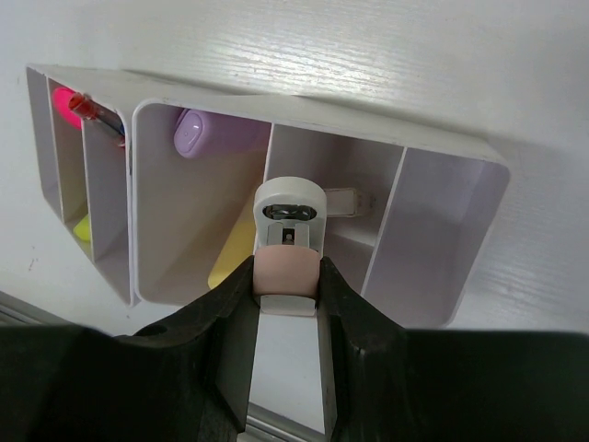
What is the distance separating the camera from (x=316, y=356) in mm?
318

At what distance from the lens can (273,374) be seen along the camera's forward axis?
343mm

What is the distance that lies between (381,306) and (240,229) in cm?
8.7

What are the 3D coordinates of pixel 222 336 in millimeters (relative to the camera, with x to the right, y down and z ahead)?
(-17, 25, 77)

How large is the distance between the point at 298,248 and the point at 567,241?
7.58 inches

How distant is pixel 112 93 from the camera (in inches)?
6.50

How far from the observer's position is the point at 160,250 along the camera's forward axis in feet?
0.558

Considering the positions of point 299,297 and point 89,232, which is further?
point 89,232

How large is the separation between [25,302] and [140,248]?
414mm

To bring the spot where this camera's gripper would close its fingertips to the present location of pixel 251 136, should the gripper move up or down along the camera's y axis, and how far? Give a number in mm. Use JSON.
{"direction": "up", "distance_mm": 57}

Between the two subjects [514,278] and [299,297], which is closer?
[299,297]

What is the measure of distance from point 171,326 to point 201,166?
0.109 metres

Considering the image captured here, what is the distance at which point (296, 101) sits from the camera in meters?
0.214

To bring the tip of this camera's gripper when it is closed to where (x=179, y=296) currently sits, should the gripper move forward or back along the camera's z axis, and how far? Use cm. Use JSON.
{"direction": "forward", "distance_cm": 2.6}

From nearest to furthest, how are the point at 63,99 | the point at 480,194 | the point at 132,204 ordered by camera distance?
the point at 132,204
the point at 63,99
the point at 480,194

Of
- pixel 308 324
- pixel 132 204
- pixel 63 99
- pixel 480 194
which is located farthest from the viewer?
pixel 308 324

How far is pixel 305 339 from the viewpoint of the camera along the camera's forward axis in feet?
1.034

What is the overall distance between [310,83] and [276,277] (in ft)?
0.545

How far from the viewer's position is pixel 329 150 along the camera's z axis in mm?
232

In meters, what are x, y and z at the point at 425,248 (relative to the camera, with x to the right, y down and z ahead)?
(0.085, 0.021, 0.249)

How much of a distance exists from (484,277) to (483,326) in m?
0.039

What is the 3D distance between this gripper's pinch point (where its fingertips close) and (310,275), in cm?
3.1

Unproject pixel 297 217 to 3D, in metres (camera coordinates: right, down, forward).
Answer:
(-0.002, 0.000, 0.132)

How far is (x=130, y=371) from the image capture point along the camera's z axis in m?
0.044

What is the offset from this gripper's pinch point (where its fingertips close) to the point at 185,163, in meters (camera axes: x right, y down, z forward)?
(-0.047, -0.044, 0.013)

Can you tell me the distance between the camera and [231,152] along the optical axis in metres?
0.163

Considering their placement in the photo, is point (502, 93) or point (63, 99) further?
point (502, 93)
